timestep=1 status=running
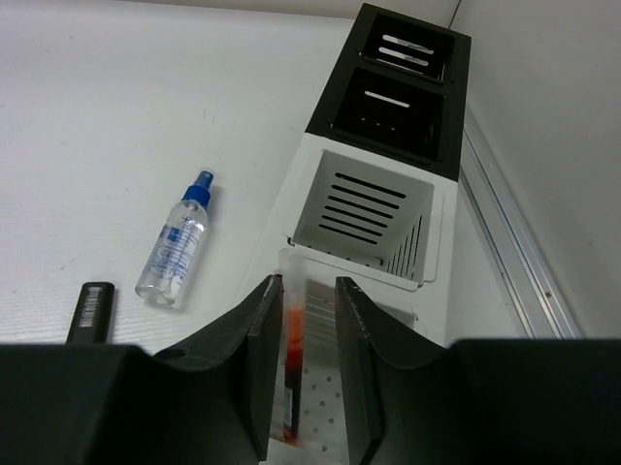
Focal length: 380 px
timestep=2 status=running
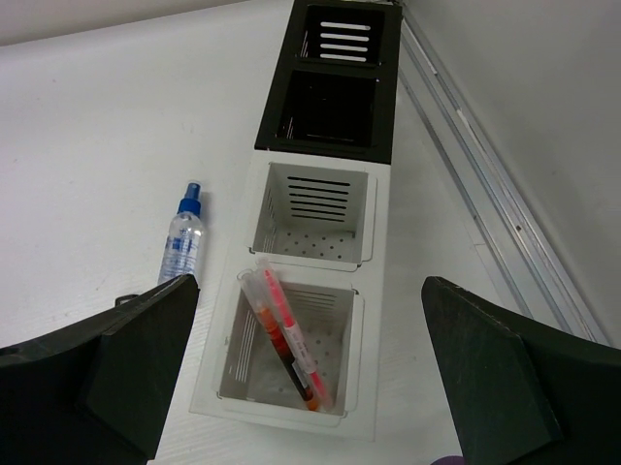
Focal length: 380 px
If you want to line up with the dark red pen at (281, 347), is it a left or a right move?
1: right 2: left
2
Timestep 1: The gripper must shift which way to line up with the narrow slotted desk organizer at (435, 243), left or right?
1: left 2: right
2
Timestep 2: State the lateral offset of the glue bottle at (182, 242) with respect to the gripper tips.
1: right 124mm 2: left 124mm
2
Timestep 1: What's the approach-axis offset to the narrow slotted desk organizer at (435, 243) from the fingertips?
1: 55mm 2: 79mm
1
